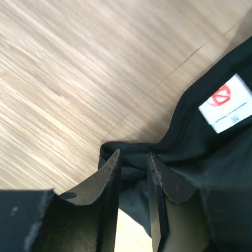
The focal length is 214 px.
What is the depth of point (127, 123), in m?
0.163
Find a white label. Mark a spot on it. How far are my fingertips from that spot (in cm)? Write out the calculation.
Where the fingertips would meet: at (135, 157), depth ≈ 14.9 cm
White label: at (230, 103), depth ≈ 13.3 cm
Forward = object depth - fingertip depth = 13.3 - 14.9 = -1.6 cm
Right of the fingertips ≈ 6.0 cm
Down from the fingertips ≈ -3.6 cm
Total distance = sqrt(forward^2 + right^2 + down^2) = sqrt((-1.6)^2 + 6.0^2 + (-3.6)^2) = 7.2 cm
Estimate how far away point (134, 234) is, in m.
0.223
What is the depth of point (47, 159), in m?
0.204
